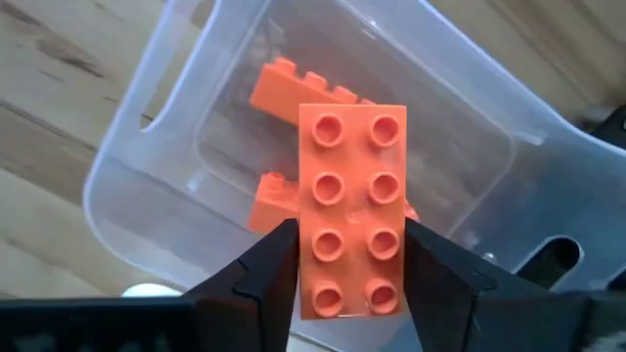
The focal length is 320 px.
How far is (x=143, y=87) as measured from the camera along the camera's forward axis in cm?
17.4

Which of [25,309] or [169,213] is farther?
[169,213]

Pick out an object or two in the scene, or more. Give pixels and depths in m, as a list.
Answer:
- red-orange brick [351,211]: 0.093 m

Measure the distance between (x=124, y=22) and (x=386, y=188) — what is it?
6.35 inches

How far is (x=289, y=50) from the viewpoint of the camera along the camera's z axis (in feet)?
0.558

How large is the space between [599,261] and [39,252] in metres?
0.329

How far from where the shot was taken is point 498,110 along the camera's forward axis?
0.189m

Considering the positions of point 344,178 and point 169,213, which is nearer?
point 344,178

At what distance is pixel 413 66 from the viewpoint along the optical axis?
0.177 m

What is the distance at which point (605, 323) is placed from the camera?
3.6 centimetres

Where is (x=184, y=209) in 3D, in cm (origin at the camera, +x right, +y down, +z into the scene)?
(-8.6, 2.1, 20.2)

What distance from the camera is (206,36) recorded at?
16.7 centimetres

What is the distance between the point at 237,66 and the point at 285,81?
0.049 metres

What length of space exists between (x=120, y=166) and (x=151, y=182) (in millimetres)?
19

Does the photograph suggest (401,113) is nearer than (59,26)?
Yes

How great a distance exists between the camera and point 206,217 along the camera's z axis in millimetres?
205

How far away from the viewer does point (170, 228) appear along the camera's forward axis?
8.14 inches

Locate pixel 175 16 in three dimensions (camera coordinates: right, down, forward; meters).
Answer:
(-0.074, -0.083, 0.162)
